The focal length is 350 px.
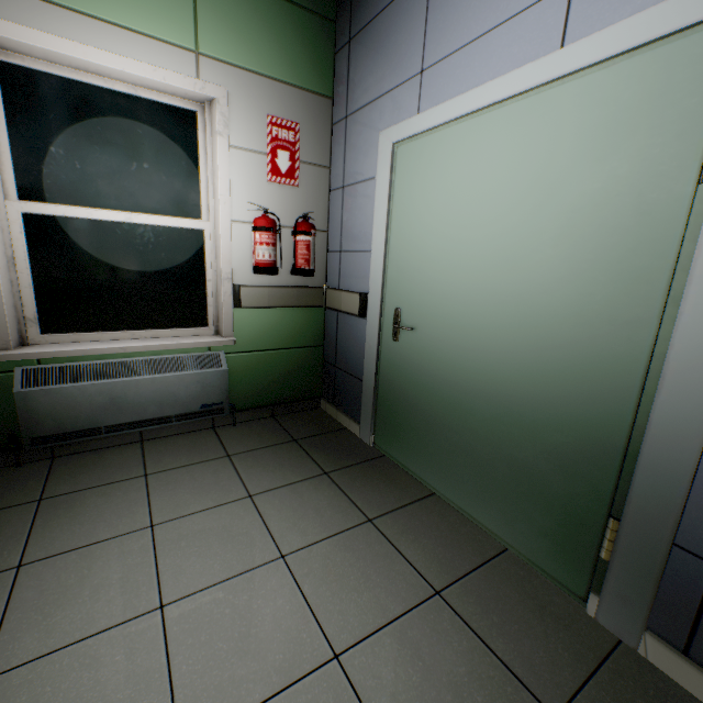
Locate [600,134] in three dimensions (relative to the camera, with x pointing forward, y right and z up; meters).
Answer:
(1.28, 0.91, 0.79)

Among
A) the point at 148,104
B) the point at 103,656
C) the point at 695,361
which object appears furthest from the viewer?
the point at 148,104

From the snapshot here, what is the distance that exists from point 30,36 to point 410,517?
326 cm

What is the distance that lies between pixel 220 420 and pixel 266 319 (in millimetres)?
904

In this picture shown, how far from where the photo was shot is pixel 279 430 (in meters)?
2.87

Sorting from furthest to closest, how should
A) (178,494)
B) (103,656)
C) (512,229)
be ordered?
1. (178,494)
2. (512,229)
3. (103,656)

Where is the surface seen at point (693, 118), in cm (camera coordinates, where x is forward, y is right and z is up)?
(107, 104, 71)

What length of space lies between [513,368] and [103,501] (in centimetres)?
227

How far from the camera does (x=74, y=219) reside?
2.20m

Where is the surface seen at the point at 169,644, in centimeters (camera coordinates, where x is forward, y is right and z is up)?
(125, -64, -104)

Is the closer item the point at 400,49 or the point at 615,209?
the point at 615,209

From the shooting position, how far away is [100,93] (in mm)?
2176

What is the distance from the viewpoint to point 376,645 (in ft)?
4.20

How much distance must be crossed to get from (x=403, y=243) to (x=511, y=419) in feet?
3.99

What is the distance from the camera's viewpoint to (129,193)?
2363 mm

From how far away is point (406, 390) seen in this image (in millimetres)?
2301

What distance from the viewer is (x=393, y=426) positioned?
245 centimetres

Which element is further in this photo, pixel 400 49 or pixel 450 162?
pixel 400 49

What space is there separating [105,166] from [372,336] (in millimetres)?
2070

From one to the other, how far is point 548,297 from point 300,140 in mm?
2230

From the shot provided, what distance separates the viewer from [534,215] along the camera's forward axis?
1507mm

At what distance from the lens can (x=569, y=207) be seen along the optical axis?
1.39 meters

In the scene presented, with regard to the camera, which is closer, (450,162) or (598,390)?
(598,390)
